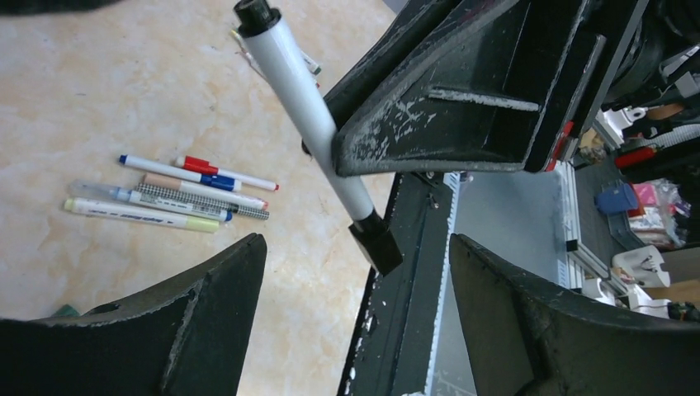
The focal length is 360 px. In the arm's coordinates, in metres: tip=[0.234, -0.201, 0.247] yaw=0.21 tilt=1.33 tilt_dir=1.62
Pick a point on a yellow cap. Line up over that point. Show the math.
Yellow cap: at (197, 224)
Going straight down, the gripper lands at: (355, 244)
Offset right in the image ≈ -0.029 m
Offset up in the image ≈ 0.072 m
Image right, in the arm's axes = (cos(yaw), sin(yaw)) = (cos(0.21), sin(0.21)) = (0.978, 0.208)
Image up, in the arm's axes = (-sin(yaw), cos(yaw)) = (-0.208, 0.978)
Move = offset right × image right + offset up × image up = -0.029 × (0.978, 0.208) + 0.072 × (-0.208, 0.978) = (-0.043, 0.064) m
Goal = tip + move = (0.234, -0.201) + (-0.043, 0.064) = (0.191, -0.137) m
Distance to move = √((-0.043)² + 0.064²) = 0.077 m
Lined up already (within 0.02 m)? 0.077 ≥ 0.02, so no
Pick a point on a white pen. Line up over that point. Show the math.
White pen: at (83, 189)
Going straight down, the gripper lands at: (355, 244)
Offset right in the image ≈ -0.124 m
Offset up in the image ≈ 0.084 m
Image right, in the arm's axes = (cos(yaw), sin(yaw)) = (cos(0.21), sin(0.21)) = (0.978, 0.208)
Image up, in the arm's axes = (-sin(yaw), cos(yaw)) = (-0.208, 0.978)
Move = offset right × image right + offset up × image up = -0.124 × (0.978, 0.208) + 0.084 × (-0.208, 0.978) = (-0.139, 0.056) m
Goal = tip + move = (0.234, -0.201) + (-0.139, 0.056) = (0.095, -0.145) m
Distance to move = √((-0.139)² + 0.056²) = 0.150 m
Lined up already (within 0.02 m)? 0.150 ≥ 0.02, so no
